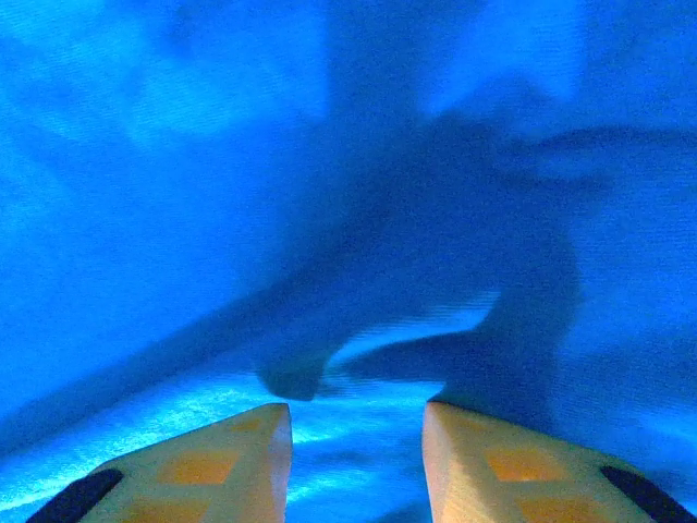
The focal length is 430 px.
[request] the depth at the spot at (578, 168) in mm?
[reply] 77 mm
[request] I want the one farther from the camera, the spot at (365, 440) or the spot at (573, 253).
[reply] The spot at (365, 440)
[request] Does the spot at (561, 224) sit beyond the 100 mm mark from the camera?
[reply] Nope
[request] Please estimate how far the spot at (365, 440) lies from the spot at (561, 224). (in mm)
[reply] 64 mm
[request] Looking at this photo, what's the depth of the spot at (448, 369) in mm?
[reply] 91 mm
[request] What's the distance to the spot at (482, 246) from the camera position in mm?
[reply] 84 mm
